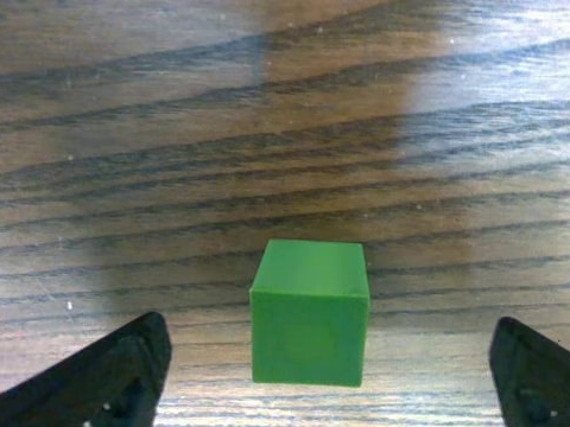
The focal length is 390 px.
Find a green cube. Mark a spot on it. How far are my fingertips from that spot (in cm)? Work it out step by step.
Where the fingertips would meet: at (332, 332), depth ≈ 9.8 cm
Green cube: at (310, 311), depth ≈ 8.4 cm
Forward = object depth − fingertip depth = 8.4 − 9.8 = -1.4 cm
Right of the fingertips ≈ -0.5 cm
Down from the fingertips ≈ -0.9 cm
Distance = √(forward² + right² + down²) = √((-1.4)² + (-0.5)² + (-0.9)²) = 1.7 cm
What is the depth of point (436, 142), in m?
0.096
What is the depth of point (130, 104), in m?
0.093
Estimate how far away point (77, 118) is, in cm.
9.4
